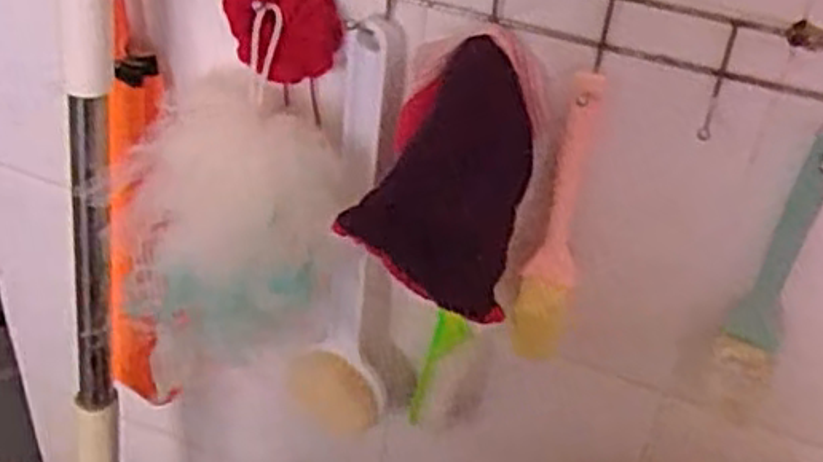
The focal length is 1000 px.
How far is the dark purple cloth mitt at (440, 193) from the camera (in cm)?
58.9
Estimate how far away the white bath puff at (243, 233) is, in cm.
67.8
